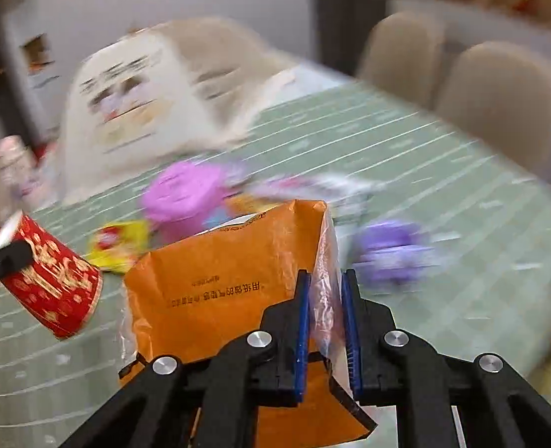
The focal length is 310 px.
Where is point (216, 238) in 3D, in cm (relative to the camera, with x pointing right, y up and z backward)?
(-3.3, -0.8, -16.9)

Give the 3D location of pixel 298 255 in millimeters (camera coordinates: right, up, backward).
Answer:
(11, -15, -145)

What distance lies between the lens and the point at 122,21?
4.750 feet

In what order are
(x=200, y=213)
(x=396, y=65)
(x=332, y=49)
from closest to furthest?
(x=200, y=213) → (x=396, y=65) → (x=332, y=49)

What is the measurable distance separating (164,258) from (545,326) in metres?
0.358

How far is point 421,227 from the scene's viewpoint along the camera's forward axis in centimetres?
34.7

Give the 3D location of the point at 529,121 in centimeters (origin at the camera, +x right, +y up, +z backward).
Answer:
(64.9, 26.1, -56.3)

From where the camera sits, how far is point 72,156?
0.521m

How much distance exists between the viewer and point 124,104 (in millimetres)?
515

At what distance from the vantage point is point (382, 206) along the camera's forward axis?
386 mm

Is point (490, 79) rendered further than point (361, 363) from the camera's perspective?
Yes

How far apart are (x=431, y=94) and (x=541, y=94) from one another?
45.2 cm

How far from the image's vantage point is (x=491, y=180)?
380 mm

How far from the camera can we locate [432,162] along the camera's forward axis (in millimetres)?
431

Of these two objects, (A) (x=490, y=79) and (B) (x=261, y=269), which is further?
(A) (x=490, y=79)

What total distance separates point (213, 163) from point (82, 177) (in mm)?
286

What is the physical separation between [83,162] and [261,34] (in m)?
1.799

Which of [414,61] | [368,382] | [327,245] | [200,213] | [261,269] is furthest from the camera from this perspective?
[414,61]

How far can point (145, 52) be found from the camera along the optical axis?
0.515 m

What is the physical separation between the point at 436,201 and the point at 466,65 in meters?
0.651

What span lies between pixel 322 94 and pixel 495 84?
1.665 ft

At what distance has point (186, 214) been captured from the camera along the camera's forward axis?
0.306 m

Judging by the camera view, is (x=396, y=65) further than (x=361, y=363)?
Yes
